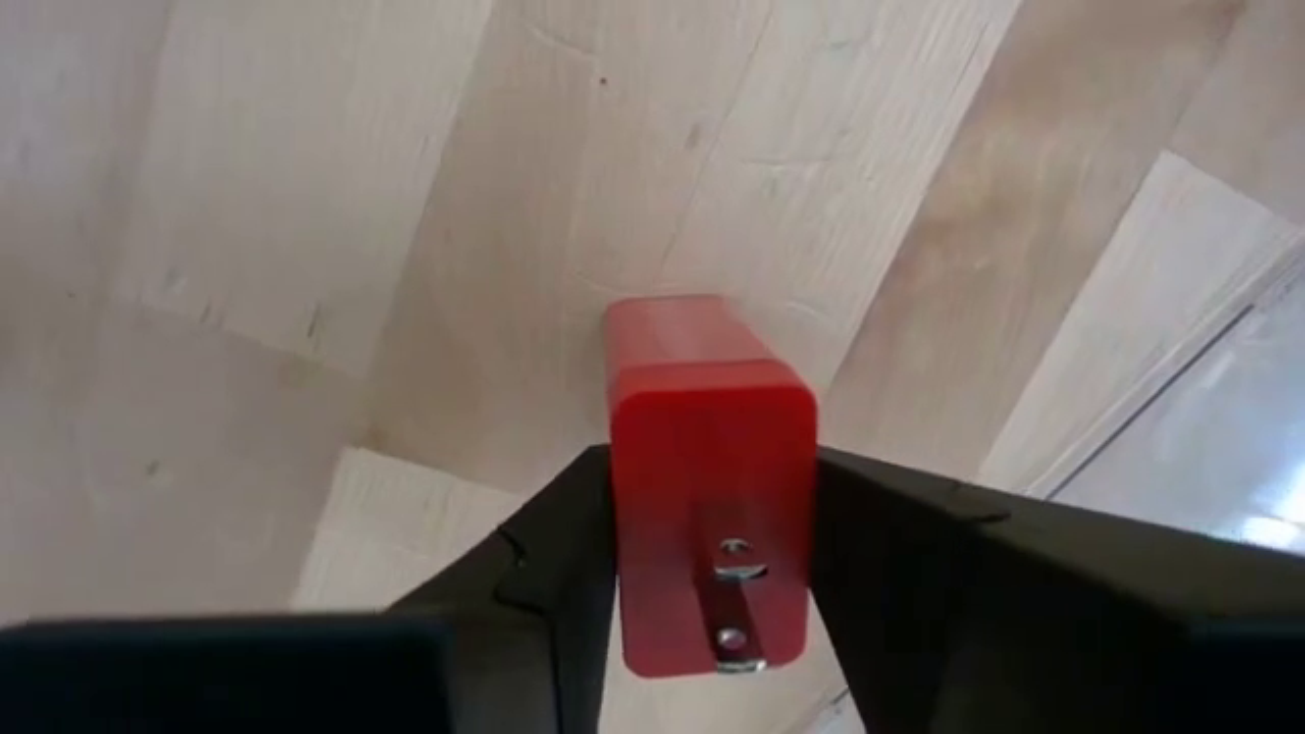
**Would you mind estimating how wide the red plug block is, in millimeters? Tell me briefly.**
Something like 28 mm.

